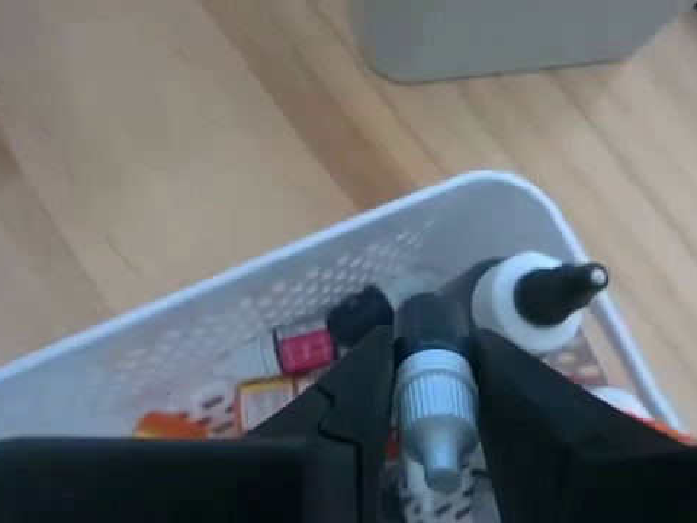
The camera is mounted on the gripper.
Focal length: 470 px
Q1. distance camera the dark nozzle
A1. 12.1 cm

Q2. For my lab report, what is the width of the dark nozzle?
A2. 1.2 cm

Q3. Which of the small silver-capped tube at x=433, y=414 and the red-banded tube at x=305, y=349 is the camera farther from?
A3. The red-banded tube

